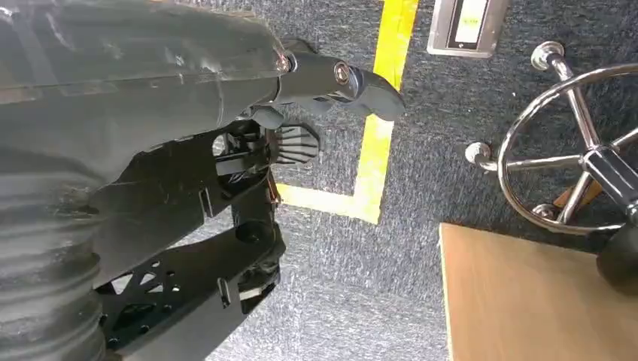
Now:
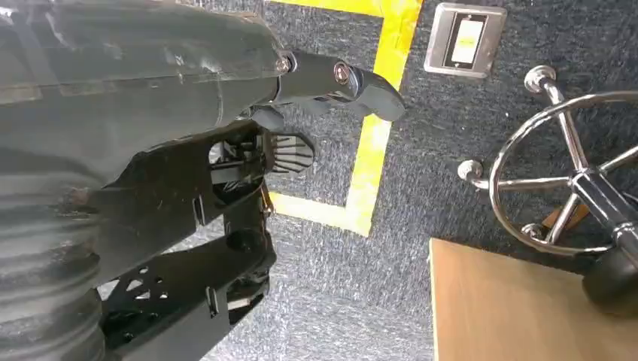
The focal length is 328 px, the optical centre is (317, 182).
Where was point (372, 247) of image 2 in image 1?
[381, 234]
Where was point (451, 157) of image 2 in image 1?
[458, 140]
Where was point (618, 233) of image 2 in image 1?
[633, 210]
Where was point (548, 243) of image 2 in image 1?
[560, 223]
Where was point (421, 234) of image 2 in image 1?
[431, 219]
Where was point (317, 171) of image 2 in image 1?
[324, 161]
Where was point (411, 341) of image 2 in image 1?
[425, 325]
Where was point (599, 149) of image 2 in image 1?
[611, 124]
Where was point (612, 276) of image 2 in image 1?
[625, 255]
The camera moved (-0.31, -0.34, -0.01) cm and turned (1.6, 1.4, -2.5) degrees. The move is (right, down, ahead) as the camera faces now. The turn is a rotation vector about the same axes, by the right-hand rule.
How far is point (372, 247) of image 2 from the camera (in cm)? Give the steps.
In image 1: (381, 234)
Lens distortion: small
With the camera's turn undone = (381, 234) rotated by (-1.6, -1.4, 2.5) degrees = (370, 246)
Shift in x = 370 - 372 = -2 px, too small to triangulate
Depth by eye: about 89.7 cm
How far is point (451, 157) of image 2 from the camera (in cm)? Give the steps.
In image 1: (458, 140)
Lens distortion: small
With the camera's turn undone = (458, 140) rotated by (-1.6, -1.4, 2.5) degrees = (450, 156)
Shift in x = 450 - 451 = -1 px, too small to triangulate
Depth by eye: about 72.2 cm
